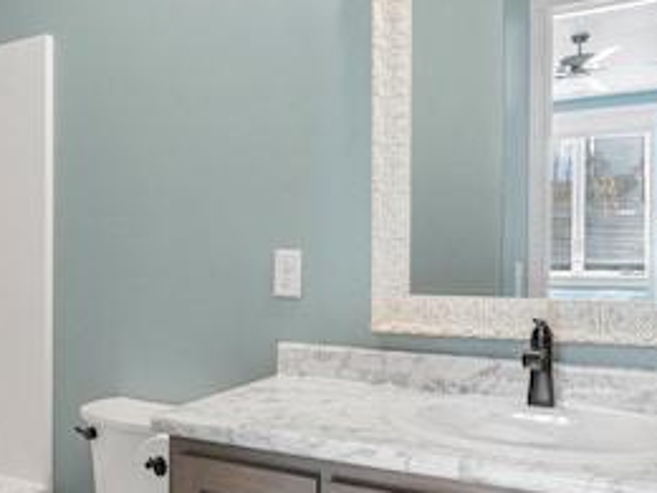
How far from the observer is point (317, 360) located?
172cm

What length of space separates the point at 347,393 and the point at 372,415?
0.71 feet

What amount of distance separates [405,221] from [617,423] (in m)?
0.62

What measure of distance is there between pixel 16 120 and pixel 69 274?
0.56 metres

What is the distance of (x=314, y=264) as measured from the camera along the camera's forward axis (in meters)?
1.76

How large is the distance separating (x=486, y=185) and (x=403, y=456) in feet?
2.45

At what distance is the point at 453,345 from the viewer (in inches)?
64.0

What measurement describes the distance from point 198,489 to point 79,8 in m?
1.58

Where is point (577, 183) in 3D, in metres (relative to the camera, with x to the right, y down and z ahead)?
(0.52, -0.13, 1.54)

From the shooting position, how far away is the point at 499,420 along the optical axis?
1411mm

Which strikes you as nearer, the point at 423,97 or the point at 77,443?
the point at 423,97

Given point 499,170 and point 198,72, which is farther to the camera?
point 198,72

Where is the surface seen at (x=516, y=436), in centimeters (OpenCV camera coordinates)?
(36, 38, 139)

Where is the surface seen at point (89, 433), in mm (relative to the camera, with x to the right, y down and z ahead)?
(-676, 528, 1849)

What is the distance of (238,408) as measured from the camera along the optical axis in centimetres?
135

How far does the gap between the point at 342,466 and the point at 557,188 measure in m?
0.79

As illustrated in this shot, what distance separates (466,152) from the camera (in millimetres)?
1640

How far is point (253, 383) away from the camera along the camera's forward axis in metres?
1.75

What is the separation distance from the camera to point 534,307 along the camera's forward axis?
155 cm

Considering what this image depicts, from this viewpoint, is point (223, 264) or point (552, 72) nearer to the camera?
point (552, 72)

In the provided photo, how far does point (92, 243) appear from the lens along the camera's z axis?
6.81 feet
